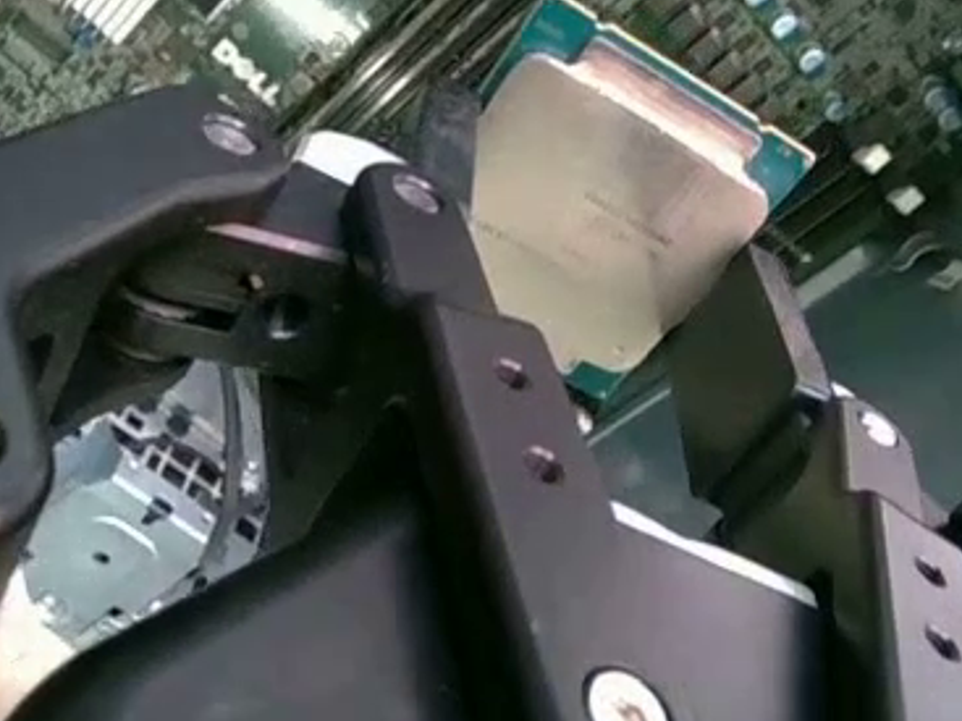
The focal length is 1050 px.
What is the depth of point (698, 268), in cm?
15.0
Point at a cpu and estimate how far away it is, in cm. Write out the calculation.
Pixel: (627, 216)
Opposite edges: (477, 128), (714, 279)
Apparent span = √((714 - 477)² + (279 - 128)²) = 281 px
Real span ≈ 4.1 cm
Distance = focal length · real span / apparent span = 1050 · 4.1 / 281 = 15.3 cm
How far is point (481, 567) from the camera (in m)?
0.068
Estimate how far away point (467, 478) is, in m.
0.074
